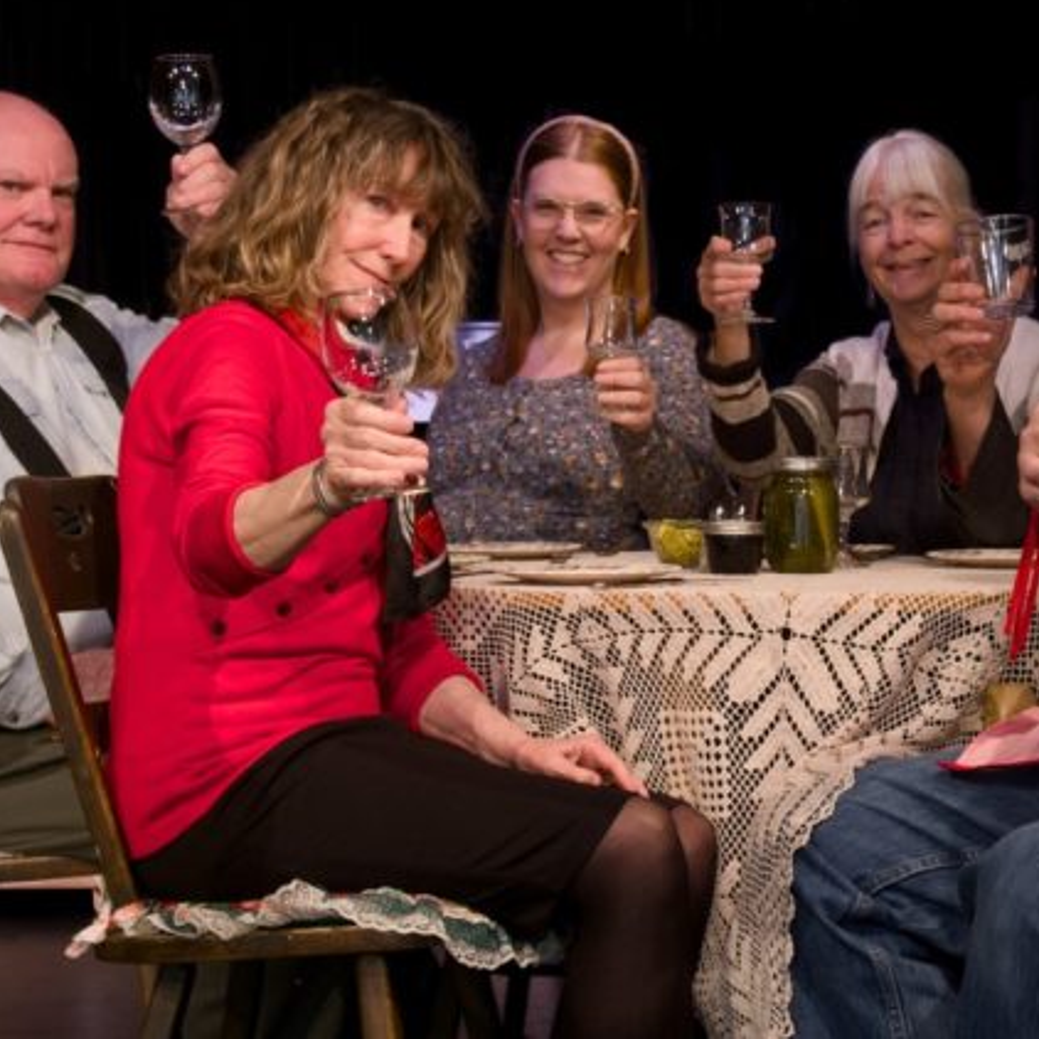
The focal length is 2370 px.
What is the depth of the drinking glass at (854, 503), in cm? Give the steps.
Endpoints: (852, 443), (853, 566)
Physical span ≈ 18.5 cm
Span in the image = √((853 - 852)² + (566 - 443)²) = 123 px
Distance = focal length × physical span / span in the image = 2370 × 18.5 / 123 = 356.5 cm
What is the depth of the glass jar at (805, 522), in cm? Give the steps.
Endpoints: (800, 456), (800, 573)
Physical span ≈ 16.1 cm
Span in the image = 573 - 456 = 117 px
Distance = focal length × physical span / span in the image = 2370 × 16.1 / 117 = 326.1 cm
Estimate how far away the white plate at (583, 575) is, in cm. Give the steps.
Endpoints: (504, 575), (683, 576)
Physical span ≈ 23.2 cm
Span in the image = √((683 - 504)² + (576 - 575)²) = 179 px
Distance = focal length × physical span / span in the image = 2370 × 23.2 / 179 = 307.2 cm
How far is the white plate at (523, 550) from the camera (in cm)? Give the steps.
Endpoints: (449, 550), (581, 550)
Physical span ≈ 18.9 cm
Span in the image = 581 - 449 = 132 px
Distance = focal length × physical span / span in the image = 2370 × 18.9 / 132 = 339.3 cm
